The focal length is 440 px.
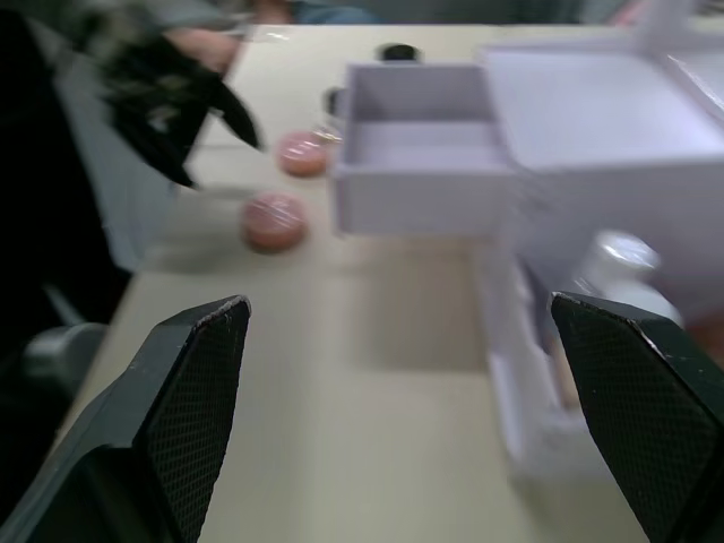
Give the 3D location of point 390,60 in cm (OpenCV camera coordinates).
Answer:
(3.3, -26.1, 55.3)

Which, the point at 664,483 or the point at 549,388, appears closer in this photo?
the point at 664,483

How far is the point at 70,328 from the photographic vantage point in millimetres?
422

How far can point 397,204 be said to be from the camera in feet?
0.840

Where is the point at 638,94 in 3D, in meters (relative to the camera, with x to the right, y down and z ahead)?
(0.174, -0.110, 0.278)

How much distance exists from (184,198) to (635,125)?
35.9 centimetres

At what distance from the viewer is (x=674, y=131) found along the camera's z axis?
24.4cm

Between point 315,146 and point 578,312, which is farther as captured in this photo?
point 315,146

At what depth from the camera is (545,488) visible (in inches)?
9.23

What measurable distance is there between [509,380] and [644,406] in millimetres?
187

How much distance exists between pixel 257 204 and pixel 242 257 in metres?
0.051

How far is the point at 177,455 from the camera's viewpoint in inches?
2.50

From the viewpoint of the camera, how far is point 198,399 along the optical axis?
0.071 metres

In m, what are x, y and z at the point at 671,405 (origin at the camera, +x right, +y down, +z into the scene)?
(0.045, 0.020, 0.064)

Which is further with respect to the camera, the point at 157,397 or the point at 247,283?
the point at 247,283

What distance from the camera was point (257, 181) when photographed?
0.425 m

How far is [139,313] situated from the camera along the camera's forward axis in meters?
0.322

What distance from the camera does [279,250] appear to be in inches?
14.23

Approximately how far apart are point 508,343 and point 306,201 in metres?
0.227

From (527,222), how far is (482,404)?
112 mm

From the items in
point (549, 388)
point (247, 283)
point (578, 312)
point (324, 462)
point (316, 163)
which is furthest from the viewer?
point (316, 163)

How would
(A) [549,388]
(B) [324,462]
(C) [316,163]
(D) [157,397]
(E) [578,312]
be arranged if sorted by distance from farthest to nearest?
1. (C) [316,163]
2. (B) [324,462]
3. (A) [549,388]
4. (E) [578,312]
5. (D) [157,397]

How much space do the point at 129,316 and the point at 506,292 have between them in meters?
0.263
